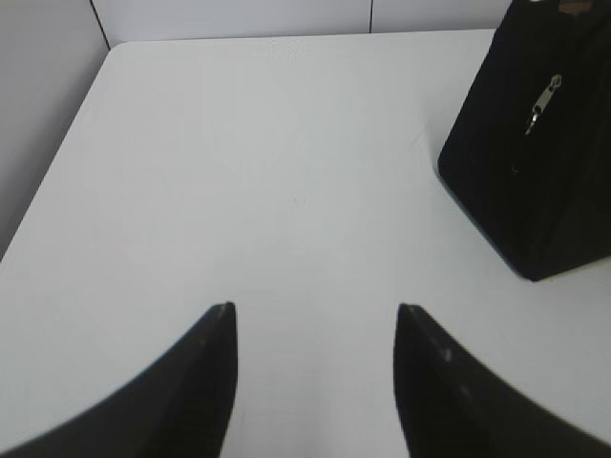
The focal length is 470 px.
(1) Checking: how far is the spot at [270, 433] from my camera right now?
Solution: 12.4 inches
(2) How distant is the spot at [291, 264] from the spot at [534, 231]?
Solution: 7.8 inches
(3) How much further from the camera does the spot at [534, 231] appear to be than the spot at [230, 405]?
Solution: 10.1 inches
